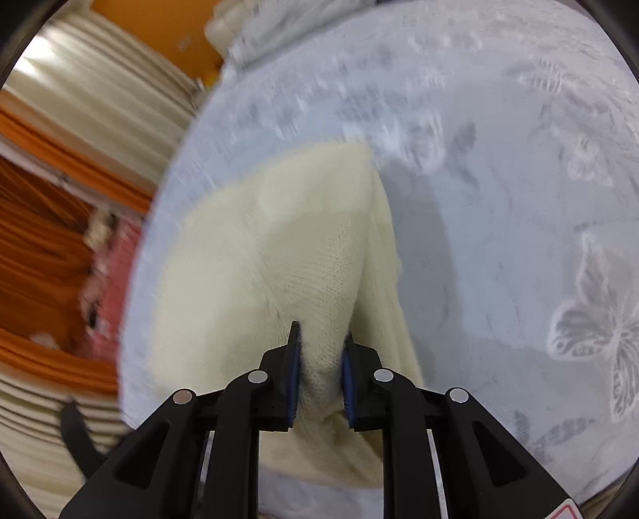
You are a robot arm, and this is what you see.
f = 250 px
- range to the spot at pixel (255, 372): 81mm.
- the spot at pixel (127, 238) depth value: 1115mm.
- the spot at pixel (421, 153) ↔ the spot at pixel (276, 414) distance: 227mm.
